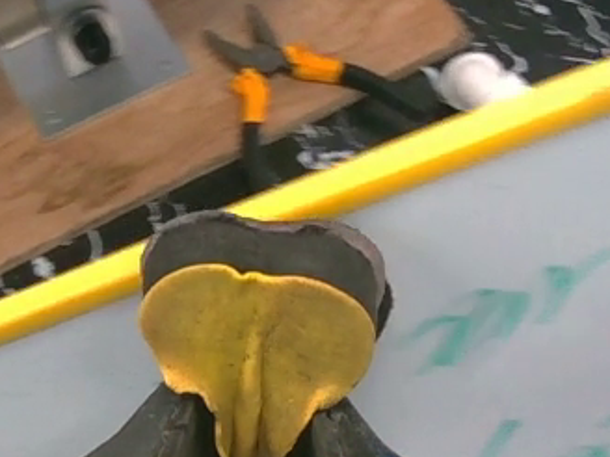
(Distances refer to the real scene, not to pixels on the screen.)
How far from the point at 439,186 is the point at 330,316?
27 mm

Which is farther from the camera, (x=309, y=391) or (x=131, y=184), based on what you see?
(x=131, y=184)

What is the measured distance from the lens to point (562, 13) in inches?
21.73

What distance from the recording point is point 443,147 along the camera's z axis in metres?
0.12

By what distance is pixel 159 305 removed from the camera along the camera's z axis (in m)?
0.12

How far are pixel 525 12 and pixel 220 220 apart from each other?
18.84 inches

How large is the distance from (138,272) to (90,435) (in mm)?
45

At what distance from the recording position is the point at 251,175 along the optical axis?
471 mm

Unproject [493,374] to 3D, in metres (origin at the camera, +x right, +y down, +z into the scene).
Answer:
(0.037, 0.029, 0.159)

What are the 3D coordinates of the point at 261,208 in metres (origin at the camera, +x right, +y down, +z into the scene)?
(-0.007, -0.003, 0.127)

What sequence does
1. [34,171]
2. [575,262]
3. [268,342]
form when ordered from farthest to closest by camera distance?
[34,171] → [575,262] → [268,342]

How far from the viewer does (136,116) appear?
1.599ft

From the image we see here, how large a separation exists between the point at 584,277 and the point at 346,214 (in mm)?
47

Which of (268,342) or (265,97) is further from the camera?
(265,97)

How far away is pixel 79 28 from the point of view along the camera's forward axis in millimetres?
455

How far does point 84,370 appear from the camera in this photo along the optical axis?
14.5 centimetres

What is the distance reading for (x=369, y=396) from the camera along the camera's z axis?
0.16 m

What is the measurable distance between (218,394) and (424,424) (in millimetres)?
61

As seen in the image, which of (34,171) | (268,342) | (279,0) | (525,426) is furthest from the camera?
(279,0)

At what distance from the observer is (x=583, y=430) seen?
0.579 feet

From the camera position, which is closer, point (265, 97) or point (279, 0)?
point (265, 97)

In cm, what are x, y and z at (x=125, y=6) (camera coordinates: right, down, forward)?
(-11.4, -14.0, 51.6)

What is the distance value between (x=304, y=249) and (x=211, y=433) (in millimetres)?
34
